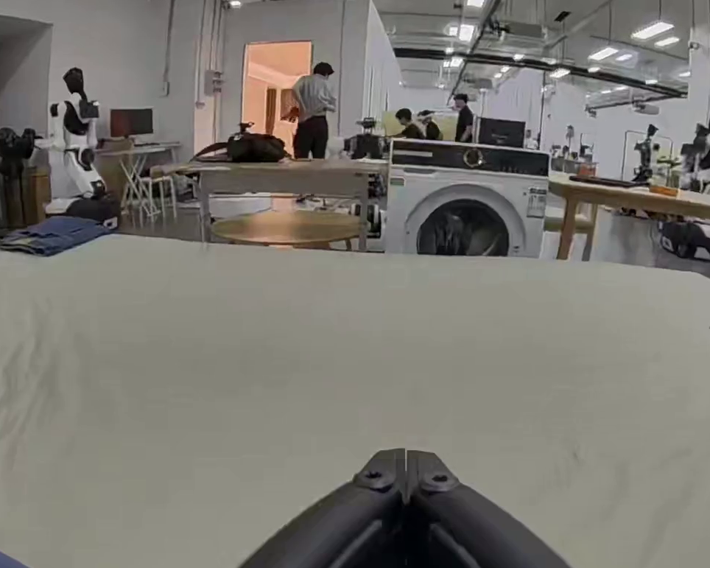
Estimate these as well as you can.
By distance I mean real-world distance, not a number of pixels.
How far from the spot at (663, 393) is the spot at (653, 256)? Approximately 4.18 m
From the spot at (437, 340), how far is the spot at (265, 163)? Approximately 1.31 m
Would you say the spot at (203, 12) or the spot at (437, 340) is farther from the camera? The spot at (203, 12)
Guess how far the spot at (370, 206) is from the lens. Approximately 1.72 m
Depth to the spot at (653, 256), please. Approximately 3.58 m
As seen in the photo, which lies farther from the camera: the spot at (663, 393) or the spot at (265, 163)? The spot at (265, 163)
What distance is the spot at (224, 326) from the camera at? Approximately 0.59 m
